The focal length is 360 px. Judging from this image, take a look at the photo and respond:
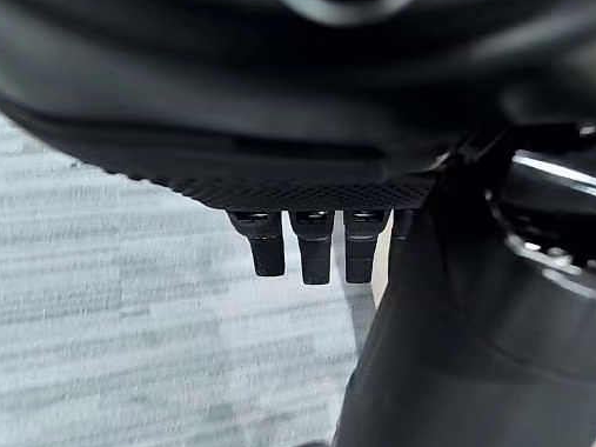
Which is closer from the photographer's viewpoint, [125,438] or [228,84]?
[228,84]

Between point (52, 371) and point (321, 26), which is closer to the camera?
point (321, 26)

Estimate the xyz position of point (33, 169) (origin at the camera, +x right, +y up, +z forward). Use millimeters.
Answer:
(-443, 88, 673)

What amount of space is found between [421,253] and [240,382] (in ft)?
1.916

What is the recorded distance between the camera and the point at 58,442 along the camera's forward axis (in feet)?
1.797

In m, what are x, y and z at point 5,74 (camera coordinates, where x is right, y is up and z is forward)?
(-0.044, 0.022, 0.061)

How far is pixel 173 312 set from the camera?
0.609 meters

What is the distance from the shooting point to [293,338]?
606 millimetres

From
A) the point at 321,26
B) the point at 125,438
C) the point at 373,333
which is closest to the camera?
the point at 321,26

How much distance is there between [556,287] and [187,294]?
24.49 inches

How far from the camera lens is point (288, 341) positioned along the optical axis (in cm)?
60.4

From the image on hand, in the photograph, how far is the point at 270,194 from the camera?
0.090 meters

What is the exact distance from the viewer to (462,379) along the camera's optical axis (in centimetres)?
6.1

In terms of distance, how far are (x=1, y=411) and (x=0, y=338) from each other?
10.6 centimetres

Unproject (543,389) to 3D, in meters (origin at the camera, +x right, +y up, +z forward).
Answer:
(0.041, -0.028, 0.053)

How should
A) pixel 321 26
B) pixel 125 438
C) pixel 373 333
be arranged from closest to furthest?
pixel 321 26
pixel 373 333
pixel 125 438

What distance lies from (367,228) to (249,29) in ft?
0.287

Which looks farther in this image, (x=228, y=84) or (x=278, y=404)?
(x=278, y=404)

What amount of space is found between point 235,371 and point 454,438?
575 millimetres

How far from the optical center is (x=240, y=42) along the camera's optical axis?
5.2 cm

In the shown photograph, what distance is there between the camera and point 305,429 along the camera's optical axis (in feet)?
1.852

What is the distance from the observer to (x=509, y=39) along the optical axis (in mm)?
46

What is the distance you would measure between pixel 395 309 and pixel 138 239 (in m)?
0.637
